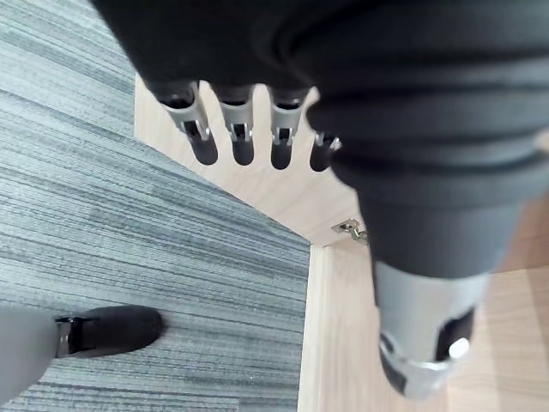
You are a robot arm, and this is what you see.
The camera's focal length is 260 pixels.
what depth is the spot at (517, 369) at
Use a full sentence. The spot at (517, 369) is at a depth of 46.6cm.
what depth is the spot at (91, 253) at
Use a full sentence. The spot at (91, 253) is at a depth of 41.2cm.
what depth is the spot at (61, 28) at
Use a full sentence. The spot at (61, 28) is at a depth of 51.2cm.
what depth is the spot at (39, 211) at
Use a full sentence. The spot at (39, 211) is at a depth of 39.9cm.
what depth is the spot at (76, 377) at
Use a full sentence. The spot at (76, 377) is at a depth of 35.9cm.
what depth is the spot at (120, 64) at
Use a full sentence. The spot at (120, 64) is at a depth of 54.4cm.
